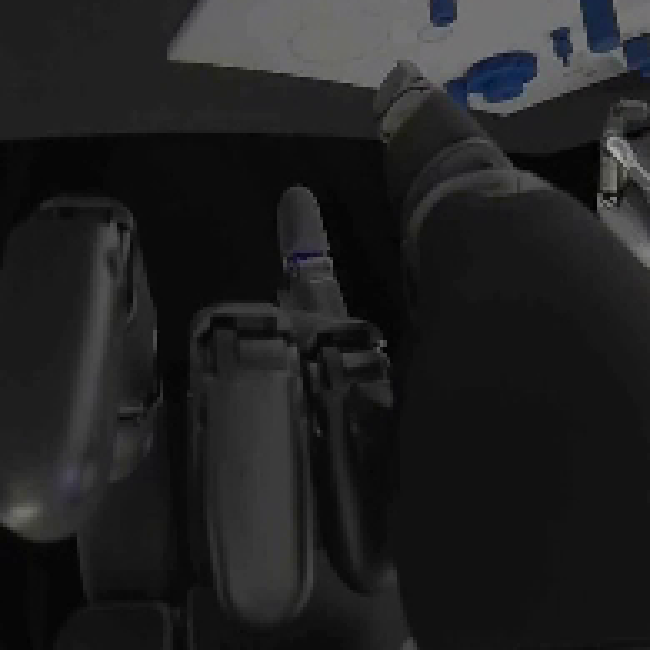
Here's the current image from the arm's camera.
Operator: Is point (35,71) less than 100 millimetres away from where the picture was taken?
Robot: No
Operator: Tell me how far into the scene point (488,81) sits, measured from the camera. [mm] Tell me briefly.
Robot: The camera is 310 millimetres from point (488,81).
Operator: Which one is more distant from the lens: point (238,98) or point (338,41)? Tell me briefly.
Robot: The farther one is point (238,98).
Operator: Point (261,71) or point (508,131): which one is farther away from the camera? Tell me briefly.
Robot: It would be point (508,131).
Operator: Judging from the image, how far is point (488,81) from point (338,41)? [mm] Tell me briefly.
Robot: Approximately 136 millimetres.
